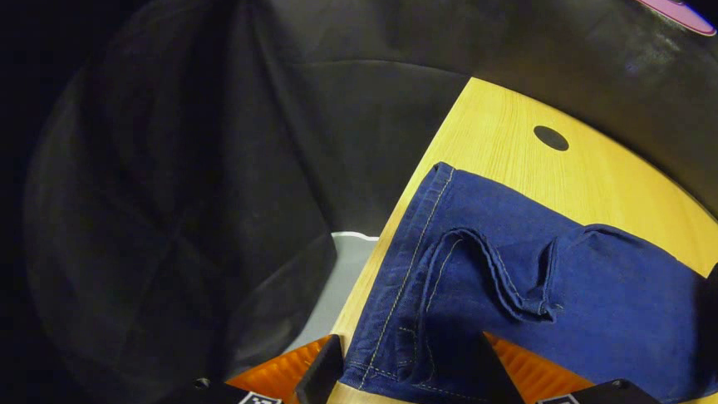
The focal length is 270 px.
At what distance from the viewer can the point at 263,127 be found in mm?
496

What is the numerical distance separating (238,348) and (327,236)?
475 millimetres

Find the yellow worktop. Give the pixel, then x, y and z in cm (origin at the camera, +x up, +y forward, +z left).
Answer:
[512, 121], at (12.5, 28.8, -18.9)

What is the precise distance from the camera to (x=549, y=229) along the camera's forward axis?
0.171 meters

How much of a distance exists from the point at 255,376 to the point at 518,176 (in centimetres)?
27.0

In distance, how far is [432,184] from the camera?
203 mm

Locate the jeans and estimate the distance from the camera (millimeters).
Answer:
(544,298), 123 millimeters

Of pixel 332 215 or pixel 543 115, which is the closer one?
pixel 543 115

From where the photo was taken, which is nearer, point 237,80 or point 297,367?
point 297,367

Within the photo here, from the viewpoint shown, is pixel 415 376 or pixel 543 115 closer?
pixel 415 376

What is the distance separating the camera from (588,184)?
220mm

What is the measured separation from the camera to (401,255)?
0.163 m

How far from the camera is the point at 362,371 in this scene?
0.119m

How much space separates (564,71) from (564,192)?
0.798 ft

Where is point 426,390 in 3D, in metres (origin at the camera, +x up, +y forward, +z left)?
(-0.119, 0.110, -0.033)

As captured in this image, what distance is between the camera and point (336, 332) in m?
0.134

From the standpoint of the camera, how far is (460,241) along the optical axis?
154 mm

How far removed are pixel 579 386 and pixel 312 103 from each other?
0.569 metres

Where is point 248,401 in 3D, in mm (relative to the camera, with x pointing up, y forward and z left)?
(-72, 60, 43)
